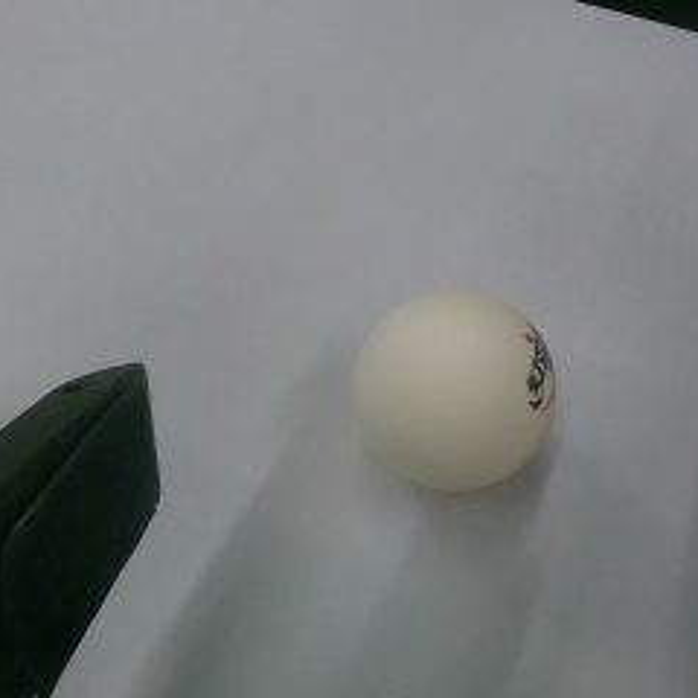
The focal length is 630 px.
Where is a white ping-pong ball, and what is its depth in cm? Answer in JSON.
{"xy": [455, 391], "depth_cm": 11.0}
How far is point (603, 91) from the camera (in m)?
0.25
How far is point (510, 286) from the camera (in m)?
0.18
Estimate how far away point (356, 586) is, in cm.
12.2
